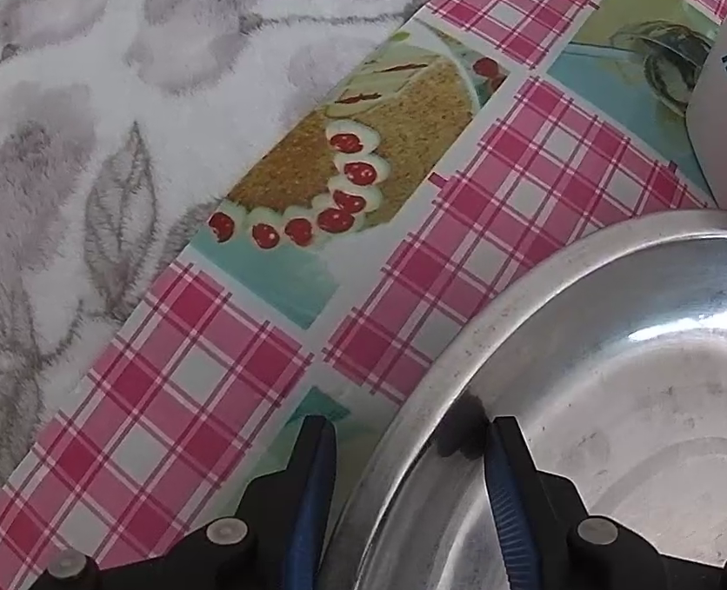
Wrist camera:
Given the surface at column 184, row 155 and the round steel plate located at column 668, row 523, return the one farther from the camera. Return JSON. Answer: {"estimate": "surface at column 184, row 155"}
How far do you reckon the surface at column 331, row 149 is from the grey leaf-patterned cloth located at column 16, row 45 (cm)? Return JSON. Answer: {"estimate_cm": 14.4}
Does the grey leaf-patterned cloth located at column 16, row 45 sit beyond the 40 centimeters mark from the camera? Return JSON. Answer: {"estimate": false}
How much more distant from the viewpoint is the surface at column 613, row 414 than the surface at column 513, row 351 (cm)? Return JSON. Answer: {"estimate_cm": 2.3}
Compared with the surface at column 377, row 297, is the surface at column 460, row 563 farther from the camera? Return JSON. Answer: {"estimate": false}
